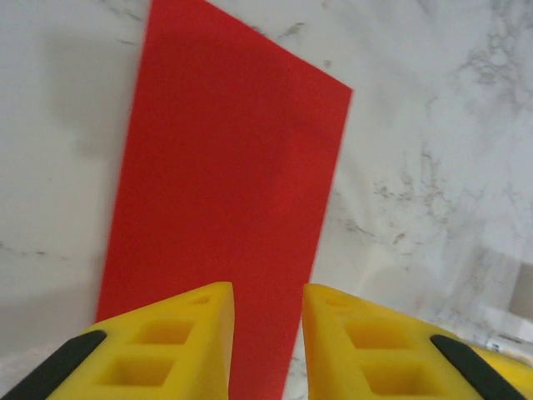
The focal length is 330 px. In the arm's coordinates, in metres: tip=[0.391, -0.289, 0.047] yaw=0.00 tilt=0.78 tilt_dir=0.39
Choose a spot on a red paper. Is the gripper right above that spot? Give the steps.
Red paper: pixel (237, 122)
Where the gripper would land: (208, 263)
Gap right in the picture: about 0.013 m
Gap up in the picture: about 0.049 m
Picture right, in the arm's axes = (cos(yaw), sin(yaw)) = (cos(0.00), sin(0.00)) = (1.000, 0.000)
Picture up, in the arm's axes = (-sin(yaw), cos(yaw)) = (0.000, 1.000)
Move = gap right * picture right + gap up * picture up = 0.013 * (1.000, 0.000) + 0.049 * (0.000, 1.000) = (0.013, 0.049) m
New position = tip + move = (0.391, -0.289) + (0.013, 0.049) = (0.404, -0.240) m
Length of the move = sqrt(0.013^2 + 0.049^2) = 0.051 m
Lined up (within 0.02 m)? 0.051 >= 0.02, so no
